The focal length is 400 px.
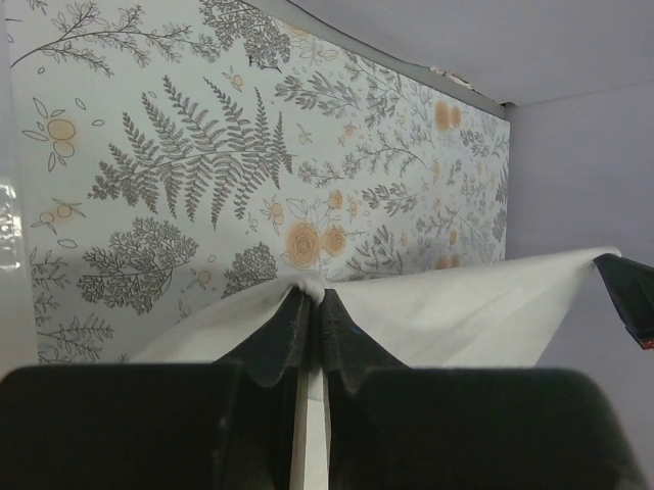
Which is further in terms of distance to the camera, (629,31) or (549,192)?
(549,192)

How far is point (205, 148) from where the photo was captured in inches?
10.80

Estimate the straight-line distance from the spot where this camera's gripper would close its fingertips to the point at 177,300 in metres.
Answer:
0.15

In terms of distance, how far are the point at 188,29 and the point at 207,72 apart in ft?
0.09

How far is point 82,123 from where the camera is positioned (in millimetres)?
219

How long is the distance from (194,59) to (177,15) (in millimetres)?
27

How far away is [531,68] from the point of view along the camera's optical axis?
53.0 centimetres

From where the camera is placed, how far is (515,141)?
0.72 metres

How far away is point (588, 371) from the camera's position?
67.1 centimetres

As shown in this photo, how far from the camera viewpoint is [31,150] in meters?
0.20

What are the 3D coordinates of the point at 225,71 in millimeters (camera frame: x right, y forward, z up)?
(-66, 282, 125)

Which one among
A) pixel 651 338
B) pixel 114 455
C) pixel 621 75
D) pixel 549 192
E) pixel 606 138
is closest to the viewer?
pixel 114 455

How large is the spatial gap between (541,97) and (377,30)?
1.366ft

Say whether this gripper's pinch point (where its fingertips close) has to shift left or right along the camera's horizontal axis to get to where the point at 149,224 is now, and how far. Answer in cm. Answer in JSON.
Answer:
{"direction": "left", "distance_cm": 10.4}

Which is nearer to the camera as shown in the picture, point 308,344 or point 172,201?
point 308,344

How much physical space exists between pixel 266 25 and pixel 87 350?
0.852 ft

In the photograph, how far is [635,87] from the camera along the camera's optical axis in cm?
60.2

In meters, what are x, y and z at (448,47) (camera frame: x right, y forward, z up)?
(0.148, 0.455, 0.231)

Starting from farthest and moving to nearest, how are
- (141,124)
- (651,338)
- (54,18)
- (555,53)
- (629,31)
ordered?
(555,53) > (629,31) > (651,338) > (141,124) > (54,18)

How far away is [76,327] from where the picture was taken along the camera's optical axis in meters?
0.22

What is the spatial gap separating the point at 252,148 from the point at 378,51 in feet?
0.69

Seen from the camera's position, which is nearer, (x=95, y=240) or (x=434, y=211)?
(x=95, y=240)

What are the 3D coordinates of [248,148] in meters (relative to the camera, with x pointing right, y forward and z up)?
(-0.052, 0.300, 0.075)

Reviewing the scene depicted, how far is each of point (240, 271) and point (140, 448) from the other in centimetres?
27.5

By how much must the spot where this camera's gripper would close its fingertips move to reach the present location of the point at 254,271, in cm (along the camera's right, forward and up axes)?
(-4.8, 16.2, 0.1)

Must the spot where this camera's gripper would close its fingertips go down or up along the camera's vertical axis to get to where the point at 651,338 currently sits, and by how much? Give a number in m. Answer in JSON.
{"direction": "down", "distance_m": 0.066}

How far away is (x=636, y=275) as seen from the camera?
0.38 m
